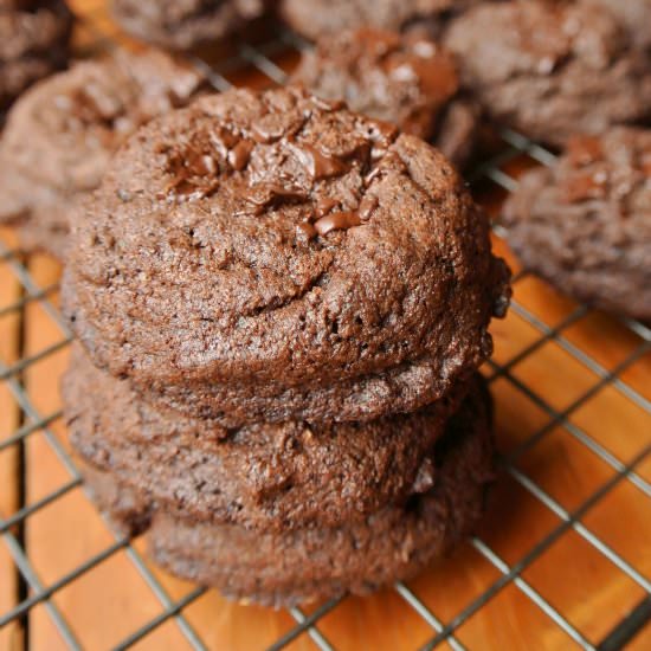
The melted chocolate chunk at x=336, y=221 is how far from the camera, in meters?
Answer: 0.191 meters.
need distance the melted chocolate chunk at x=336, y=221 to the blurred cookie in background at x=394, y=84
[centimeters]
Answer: 11.3 centimeters.
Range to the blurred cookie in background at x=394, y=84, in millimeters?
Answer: 296 millimeters.
